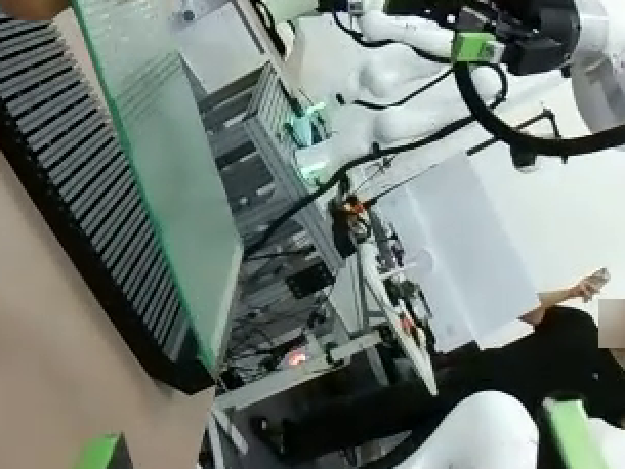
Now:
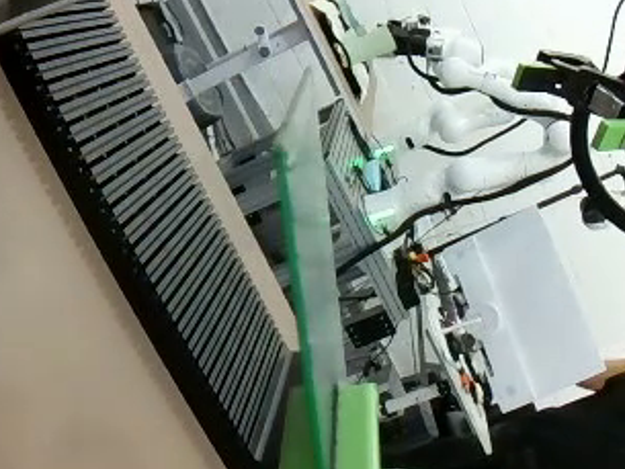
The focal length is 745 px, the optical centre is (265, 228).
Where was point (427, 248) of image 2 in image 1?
[362, 200]
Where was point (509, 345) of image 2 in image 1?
[445, 286]
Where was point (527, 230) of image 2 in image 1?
[458, 177]
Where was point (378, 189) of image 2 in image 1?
[309, 144]
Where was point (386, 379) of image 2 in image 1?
[330, 330]
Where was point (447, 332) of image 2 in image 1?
[385, 278]
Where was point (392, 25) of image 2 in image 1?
out of view
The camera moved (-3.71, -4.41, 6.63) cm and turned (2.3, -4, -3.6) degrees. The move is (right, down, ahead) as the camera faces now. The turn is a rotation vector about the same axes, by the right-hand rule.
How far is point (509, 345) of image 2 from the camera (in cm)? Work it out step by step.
Match in image 1: (445, 286)
Lens distortion: too large to triangulate
Estimated depth ≈ 249.5 cm
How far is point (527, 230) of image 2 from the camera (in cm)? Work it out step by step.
Match in image 1: (458, 177)
Lens distortion: too large to triangulate
Estimated depth ≈ 250.4 cm
